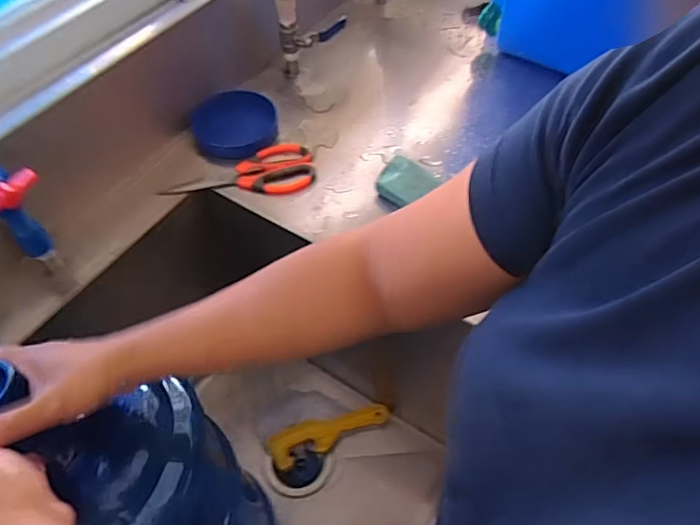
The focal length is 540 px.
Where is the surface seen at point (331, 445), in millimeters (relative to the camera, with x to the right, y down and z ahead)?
(-29, 298, 878)

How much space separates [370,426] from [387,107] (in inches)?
20.24

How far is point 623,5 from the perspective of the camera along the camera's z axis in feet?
2.63

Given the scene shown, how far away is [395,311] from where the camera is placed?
399 millimetres

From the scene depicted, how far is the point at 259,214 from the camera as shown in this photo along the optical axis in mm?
684

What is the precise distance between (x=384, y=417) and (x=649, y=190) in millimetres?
752

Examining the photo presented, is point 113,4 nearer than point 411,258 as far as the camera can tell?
No

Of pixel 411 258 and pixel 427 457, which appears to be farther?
pixel 427 457

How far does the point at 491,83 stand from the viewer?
0.83 meters

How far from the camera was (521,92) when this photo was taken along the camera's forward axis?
81.9 centimetres

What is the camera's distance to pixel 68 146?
0.69 meters

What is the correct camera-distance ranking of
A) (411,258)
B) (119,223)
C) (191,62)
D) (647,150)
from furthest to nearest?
(191,62)
(119,223)
(411,258)
(647,150)

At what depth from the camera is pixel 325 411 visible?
928 mm

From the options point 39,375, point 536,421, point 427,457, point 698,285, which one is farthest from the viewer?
point 427,457

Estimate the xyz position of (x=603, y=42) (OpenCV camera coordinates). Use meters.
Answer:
(0.396, -0.343, 0.839)

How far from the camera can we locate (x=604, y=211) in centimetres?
23.3

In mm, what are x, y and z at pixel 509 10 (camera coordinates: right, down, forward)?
(240, -379, 808)

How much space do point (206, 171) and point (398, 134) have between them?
0.28 metres

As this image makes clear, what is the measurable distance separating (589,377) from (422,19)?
871 millimetres

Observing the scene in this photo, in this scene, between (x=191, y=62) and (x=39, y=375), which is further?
(x=191, y=62)

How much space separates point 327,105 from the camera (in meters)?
0.82

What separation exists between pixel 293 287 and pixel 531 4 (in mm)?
639

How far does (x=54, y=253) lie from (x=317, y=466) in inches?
20.40
